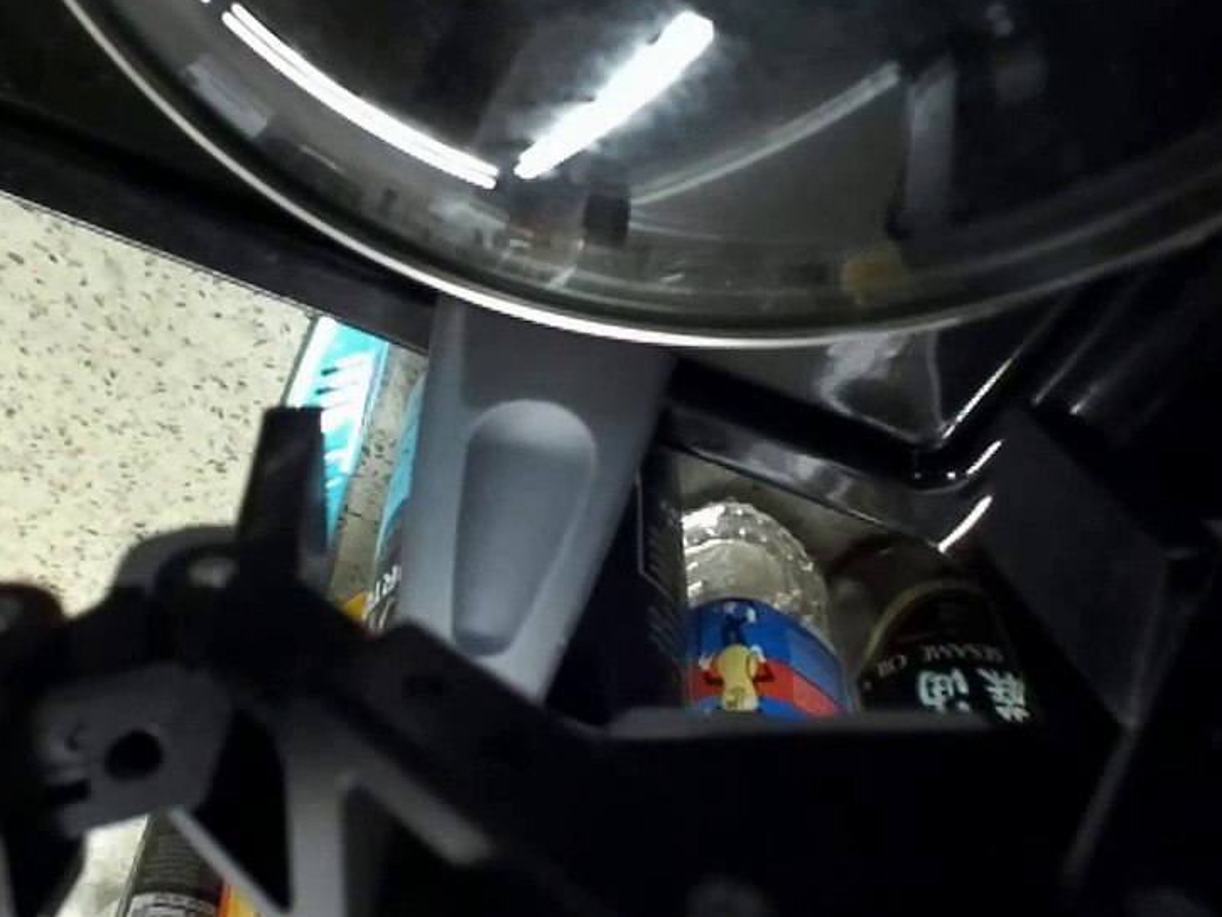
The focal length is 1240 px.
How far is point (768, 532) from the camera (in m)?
0.39
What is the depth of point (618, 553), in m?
0.28
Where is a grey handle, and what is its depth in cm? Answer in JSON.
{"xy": [537, 396], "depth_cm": 19.9}
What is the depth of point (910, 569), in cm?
38.1
